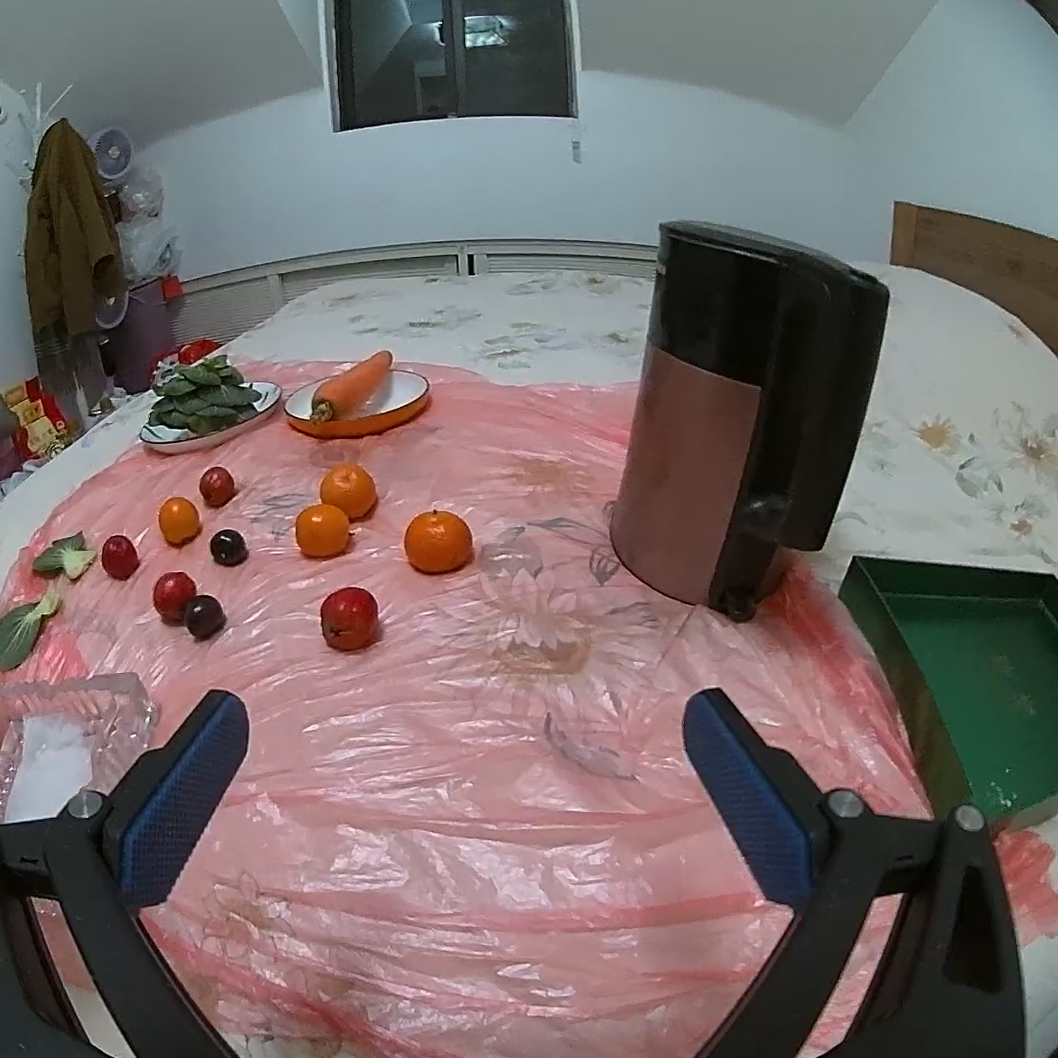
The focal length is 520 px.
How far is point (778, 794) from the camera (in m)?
0.065
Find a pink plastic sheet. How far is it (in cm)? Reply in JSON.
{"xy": [463, 852], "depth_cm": 17.9}
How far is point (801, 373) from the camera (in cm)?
22.0
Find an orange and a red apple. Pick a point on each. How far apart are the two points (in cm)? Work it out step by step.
Orange: pixel (435, 537), depth ≈ 33.7 cm
Red apple: pixel (351, 609), depth ≈ 28.0 cm
Offset across the image ≈ 5.9 cm
Depth offset = 33.7 - 28.0 = 5.7 cm
Distance = sqrt(offset across the image^2 + depth offset^2) = sqrt(5.9^2 + 5.7^2) = 8.2 cm
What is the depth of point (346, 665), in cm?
27.2
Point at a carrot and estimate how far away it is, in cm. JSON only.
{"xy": [351, 388], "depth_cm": 54.5}
